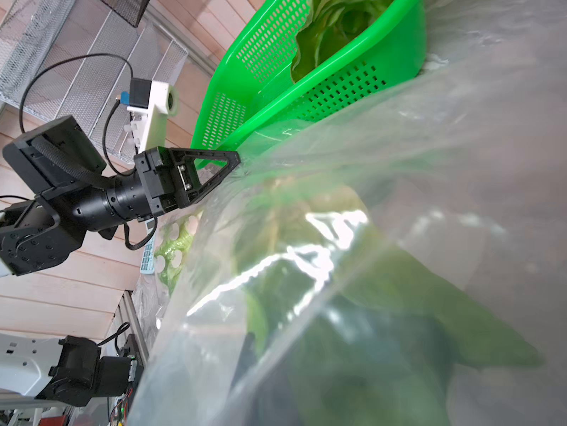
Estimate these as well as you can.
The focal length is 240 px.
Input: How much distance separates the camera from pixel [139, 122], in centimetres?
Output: Approximately 26.2 cm.
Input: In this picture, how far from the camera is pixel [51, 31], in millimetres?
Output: Maybe 484 mm.
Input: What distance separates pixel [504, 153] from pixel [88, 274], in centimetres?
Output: About 87.4 cm.
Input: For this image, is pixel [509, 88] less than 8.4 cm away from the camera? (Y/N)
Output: N
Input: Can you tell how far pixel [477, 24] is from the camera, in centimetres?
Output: 23.6 cm, roughly.
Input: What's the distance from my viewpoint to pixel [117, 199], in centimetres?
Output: About 25.6 cm from the camera.
